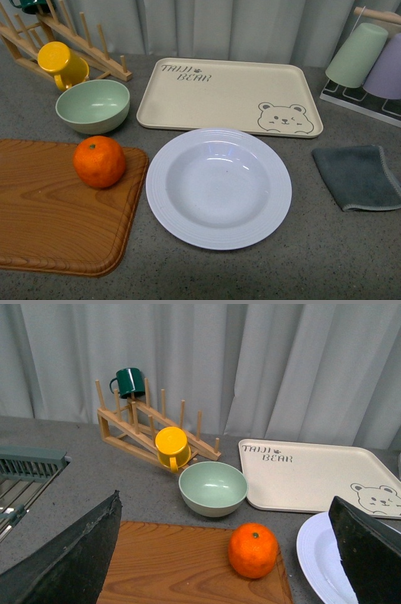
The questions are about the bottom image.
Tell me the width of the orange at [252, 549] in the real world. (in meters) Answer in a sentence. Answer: The real-world width of the orange at [252, 549] is close to 0.073 meters.
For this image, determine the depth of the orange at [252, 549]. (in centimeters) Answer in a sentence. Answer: The depth of the orange at [252, 549] is 34.7 centimeters.
